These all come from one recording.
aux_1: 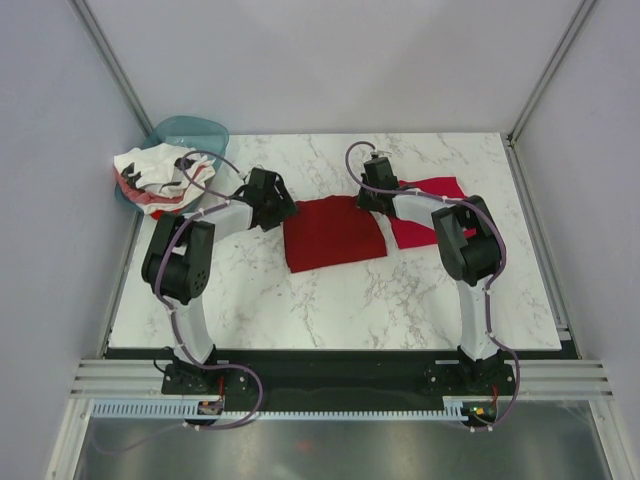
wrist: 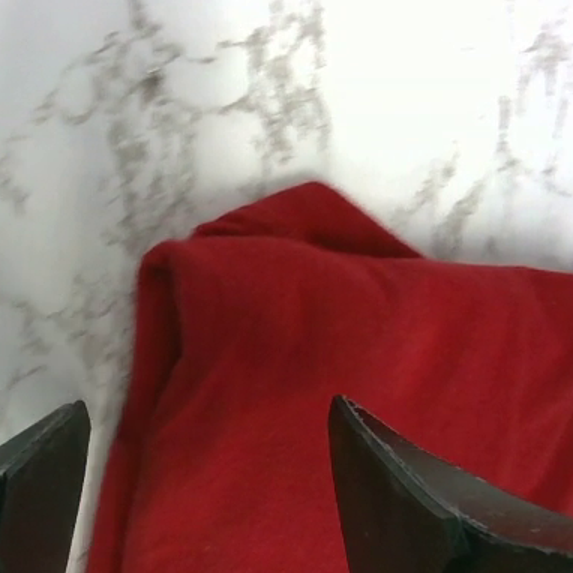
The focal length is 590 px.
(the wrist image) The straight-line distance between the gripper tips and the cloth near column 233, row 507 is 1.3 inches.
